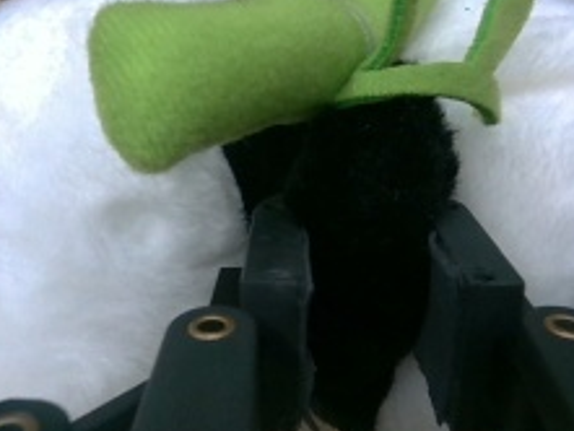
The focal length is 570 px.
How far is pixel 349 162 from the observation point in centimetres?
9.1

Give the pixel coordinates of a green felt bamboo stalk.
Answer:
[237,66]

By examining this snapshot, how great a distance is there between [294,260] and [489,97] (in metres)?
0.040

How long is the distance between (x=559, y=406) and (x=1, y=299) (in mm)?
84

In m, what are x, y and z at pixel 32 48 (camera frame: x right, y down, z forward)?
(-0.045, -0.030, 0.099)

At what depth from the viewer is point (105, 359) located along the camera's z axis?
9.4 cm

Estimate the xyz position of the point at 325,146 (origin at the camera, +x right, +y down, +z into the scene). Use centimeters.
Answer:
(0.6, -1.1, 9.2)

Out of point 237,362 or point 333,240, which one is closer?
point 237,362

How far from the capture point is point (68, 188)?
0.090m

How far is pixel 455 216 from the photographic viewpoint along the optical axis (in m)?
0.092

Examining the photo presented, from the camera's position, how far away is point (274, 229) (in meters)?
0.089

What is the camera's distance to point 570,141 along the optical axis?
91 millimetres

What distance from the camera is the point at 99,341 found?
3.68 inches

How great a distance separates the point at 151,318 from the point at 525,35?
0.263 feet

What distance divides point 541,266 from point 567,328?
0.022 m

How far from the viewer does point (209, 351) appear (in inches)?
2.61

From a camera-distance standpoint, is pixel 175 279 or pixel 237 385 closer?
pixel 237 385

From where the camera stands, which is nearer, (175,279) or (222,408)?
(222,408)
